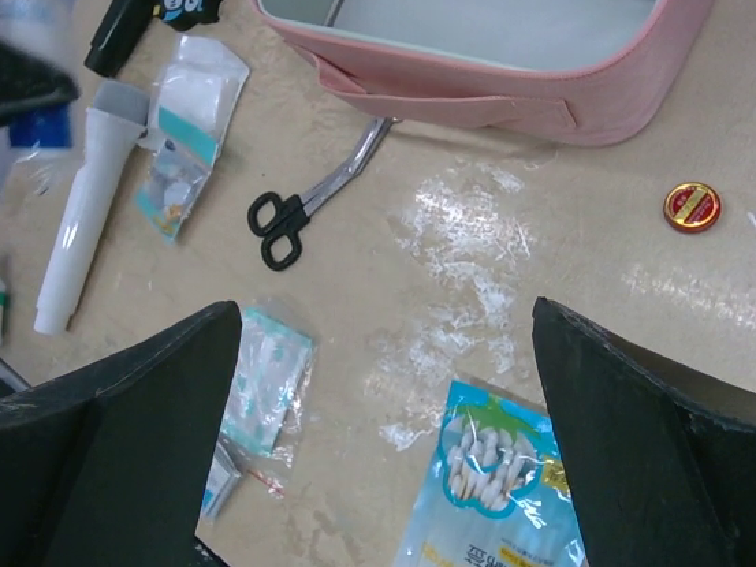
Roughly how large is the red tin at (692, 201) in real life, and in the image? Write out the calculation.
Real span ≈ 2.6 cm
Edge pixels: (692, 182), (692, 232)
Span in the image = 232 − 182 = 50 px
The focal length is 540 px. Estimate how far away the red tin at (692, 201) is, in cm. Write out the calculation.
Distance from the camera = focal length × real span / span in the image = 540 × 2.6 / 50 = 28.1 cm
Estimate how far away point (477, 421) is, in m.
0.296
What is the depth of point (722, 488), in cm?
6.4
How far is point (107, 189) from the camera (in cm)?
47.5
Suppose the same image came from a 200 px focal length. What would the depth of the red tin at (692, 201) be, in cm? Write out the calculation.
Distance from the camera = focal length × real span / span in the image = 200 × 2.6 / 50 = 10.4 cm
